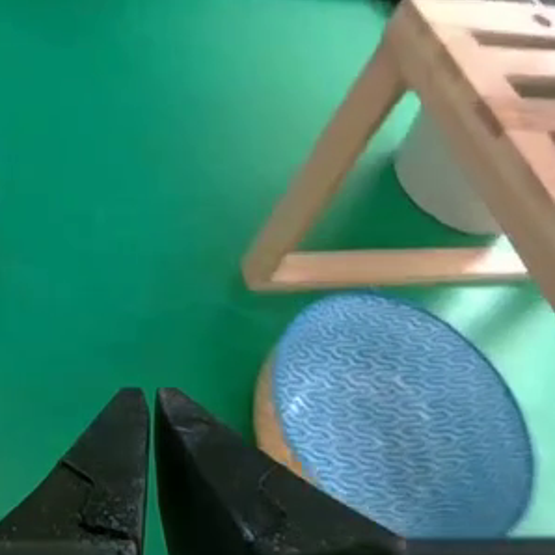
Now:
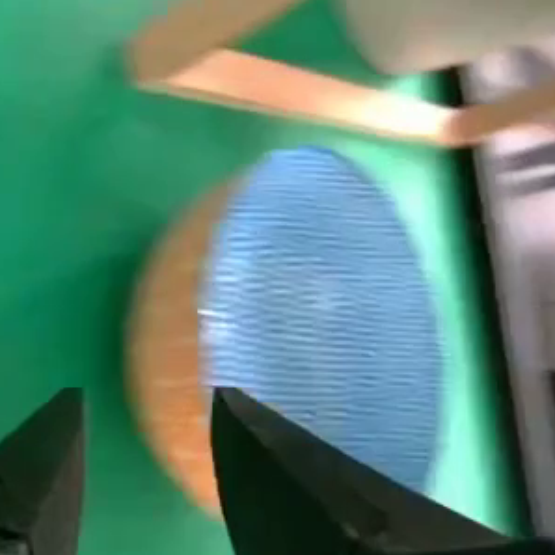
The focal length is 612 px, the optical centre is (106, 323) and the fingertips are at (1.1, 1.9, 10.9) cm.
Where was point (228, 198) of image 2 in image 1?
[286, 337]
